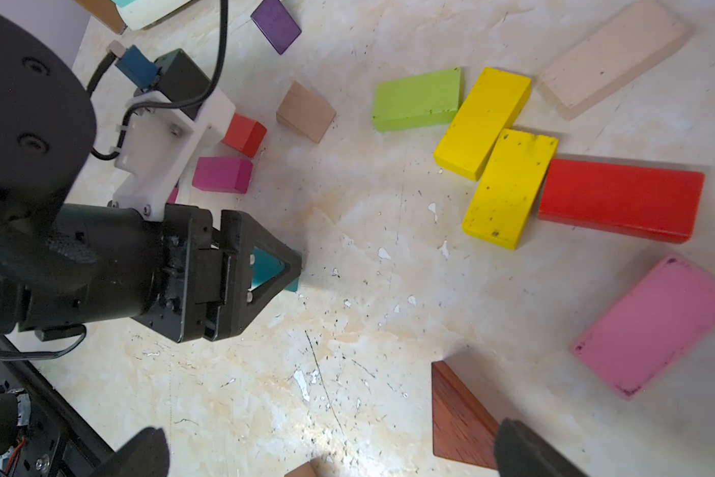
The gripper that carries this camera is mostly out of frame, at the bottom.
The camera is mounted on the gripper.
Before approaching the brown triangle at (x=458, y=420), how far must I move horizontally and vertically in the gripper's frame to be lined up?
You'd move 6.2 centimeters to the right and 5.9 centimeters down.
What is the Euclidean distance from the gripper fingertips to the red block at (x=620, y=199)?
The red block at (x=620, y=199) is 17.7 centimeters away.
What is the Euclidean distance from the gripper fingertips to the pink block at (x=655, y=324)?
The pink block at (x=655, y=324) is 15.7 centimeters away.
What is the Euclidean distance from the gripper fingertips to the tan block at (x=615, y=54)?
The tan block at (x=615, y=54) is 23.1 centimeters away.
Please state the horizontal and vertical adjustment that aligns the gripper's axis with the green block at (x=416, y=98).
To line the gripper up with the green block at (x=416, y=98) in its own frame, it should move 5.7 centimeters to the right and 6.8 centimeters up.
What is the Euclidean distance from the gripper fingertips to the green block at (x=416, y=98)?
The green block at (x=416, y=98) is 21.2 centimeters away.
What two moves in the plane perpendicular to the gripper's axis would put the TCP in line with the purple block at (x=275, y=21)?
The in-plane displacement from the gripper axis to the purple block at (x=275, y=21) amounts to 5.5 centimeters to the left and 12.2 centimeters up.
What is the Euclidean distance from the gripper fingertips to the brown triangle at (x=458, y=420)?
The brown triangle at (x=458, y=420) is 10.1 centimeters away.
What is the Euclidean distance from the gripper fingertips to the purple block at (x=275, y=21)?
The purple block at (x=275, y=21) is 34.3 centimeters away.
